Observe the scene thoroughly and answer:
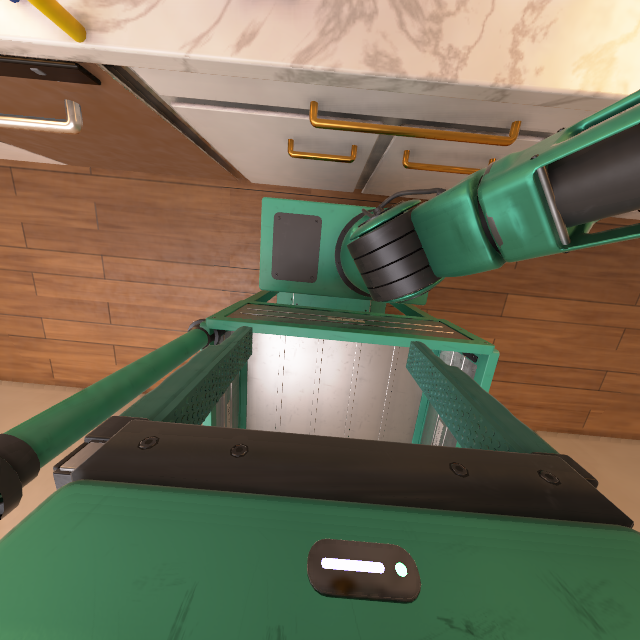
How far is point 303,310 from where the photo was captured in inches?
20.23

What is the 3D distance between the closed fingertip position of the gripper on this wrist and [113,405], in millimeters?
193

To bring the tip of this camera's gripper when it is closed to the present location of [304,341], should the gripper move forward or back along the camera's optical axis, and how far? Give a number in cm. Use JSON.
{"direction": "forward", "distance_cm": 34.6}

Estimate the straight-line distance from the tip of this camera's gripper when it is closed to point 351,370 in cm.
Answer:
37.7

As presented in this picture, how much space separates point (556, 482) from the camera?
0.065 metres

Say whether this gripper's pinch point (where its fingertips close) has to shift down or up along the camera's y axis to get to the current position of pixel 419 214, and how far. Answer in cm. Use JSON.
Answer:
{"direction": "up", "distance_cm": 14.7}

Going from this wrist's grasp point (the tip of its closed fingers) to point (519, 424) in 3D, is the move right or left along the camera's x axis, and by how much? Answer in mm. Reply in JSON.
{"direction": "right", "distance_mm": 76}

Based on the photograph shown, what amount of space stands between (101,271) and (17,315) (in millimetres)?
609

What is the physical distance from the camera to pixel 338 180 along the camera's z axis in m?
0.986

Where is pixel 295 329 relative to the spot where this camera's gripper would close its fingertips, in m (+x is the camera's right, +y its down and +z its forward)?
(-0.046, -0.008, 0.175)

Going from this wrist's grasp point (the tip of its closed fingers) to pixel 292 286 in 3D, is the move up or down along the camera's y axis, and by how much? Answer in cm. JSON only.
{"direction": "up", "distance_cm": 10.1}

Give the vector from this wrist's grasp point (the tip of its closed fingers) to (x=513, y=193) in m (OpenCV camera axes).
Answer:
(0.155, -0.130, 0.004)

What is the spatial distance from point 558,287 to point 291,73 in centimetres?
164.0

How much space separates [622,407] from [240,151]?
8.019ft

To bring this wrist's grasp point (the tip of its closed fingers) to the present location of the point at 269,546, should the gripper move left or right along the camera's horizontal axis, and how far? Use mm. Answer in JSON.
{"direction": "left", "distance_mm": 18}

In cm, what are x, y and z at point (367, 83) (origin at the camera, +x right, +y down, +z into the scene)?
(7.4, -37.0, 39.0)

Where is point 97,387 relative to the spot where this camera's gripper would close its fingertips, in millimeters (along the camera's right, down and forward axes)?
(-198, 35, 6)

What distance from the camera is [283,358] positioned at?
0.561m

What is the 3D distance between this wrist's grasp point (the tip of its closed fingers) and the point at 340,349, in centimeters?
35.3

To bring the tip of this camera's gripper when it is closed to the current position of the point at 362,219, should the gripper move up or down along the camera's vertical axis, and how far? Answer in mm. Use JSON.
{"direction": "up", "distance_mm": 197}
